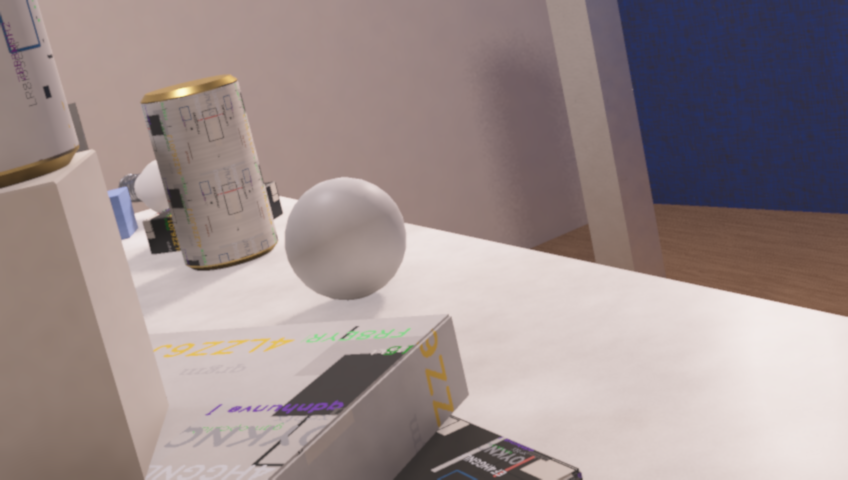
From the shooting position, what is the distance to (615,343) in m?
0.501

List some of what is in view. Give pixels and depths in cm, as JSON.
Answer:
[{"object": "can", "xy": [210, 172], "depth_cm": 77.7}]

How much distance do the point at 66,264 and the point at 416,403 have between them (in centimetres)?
13.5

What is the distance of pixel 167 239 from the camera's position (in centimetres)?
88.3

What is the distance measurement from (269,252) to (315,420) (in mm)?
454

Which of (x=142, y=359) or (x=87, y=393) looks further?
(x=142, y=359)

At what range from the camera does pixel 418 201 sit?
397.3 centimetres

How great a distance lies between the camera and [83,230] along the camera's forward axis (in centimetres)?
34.5

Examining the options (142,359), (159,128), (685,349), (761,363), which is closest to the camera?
(142,359)

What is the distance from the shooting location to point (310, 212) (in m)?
0.624

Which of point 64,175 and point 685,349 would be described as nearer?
point 64,175

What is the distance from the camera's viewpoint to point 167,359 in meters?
0.465

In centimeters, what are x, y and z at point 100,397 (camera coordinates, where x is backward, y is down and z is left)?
(-34.1, 4.5, 9.3)

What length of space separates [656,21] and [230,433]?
403.4 cm

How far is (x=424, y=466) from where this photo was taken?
0.397 metres

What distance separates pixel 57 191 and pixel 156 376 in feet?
0.307

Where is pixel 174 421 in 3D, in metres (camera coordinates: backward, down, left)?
(-0.394, 0.060, 0.083)

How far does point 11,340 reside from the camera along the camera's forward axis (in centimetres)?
33.5
